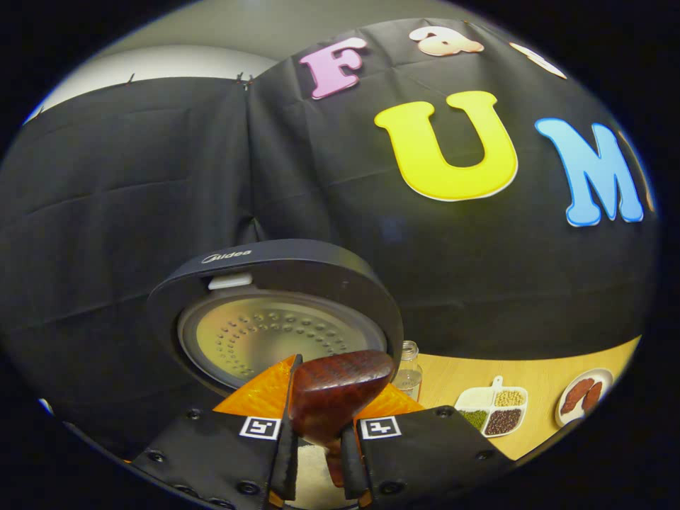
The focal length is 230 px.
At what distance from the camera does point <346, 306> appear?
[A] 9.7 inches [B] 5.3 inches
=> B
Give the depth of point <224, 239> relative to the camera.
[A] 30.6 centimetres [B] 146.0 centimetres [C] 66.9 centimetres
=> C
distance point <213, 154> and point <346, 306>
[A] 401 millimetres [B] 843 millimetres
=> B
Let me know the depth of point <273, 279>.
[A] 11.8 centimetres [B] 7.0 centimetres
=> A
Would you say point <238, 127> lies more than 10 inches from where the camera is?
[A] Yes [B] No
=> A
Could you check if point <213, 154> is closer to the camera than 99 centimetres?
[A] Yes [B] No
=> A
